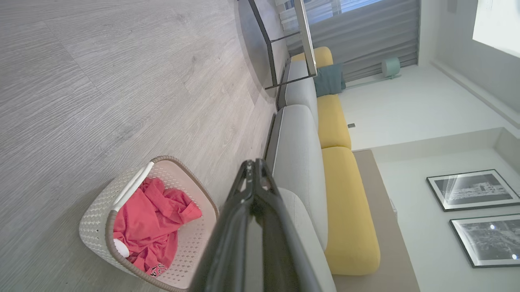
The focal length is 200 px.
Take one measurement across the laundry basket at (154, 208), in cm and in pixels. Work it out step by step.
Physical span ~ 23.4 cm
Edge pixels: (126, 271), (177, 160)
Span in pixels = sqrt((177 - 126)**2 + (271 - 160)**2) = 122 px
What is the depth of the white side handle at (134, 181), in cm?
35.7
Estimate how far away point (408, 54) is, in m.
3.556
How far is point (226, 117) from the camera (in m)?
1.040
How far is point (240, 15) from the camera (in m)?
1.533
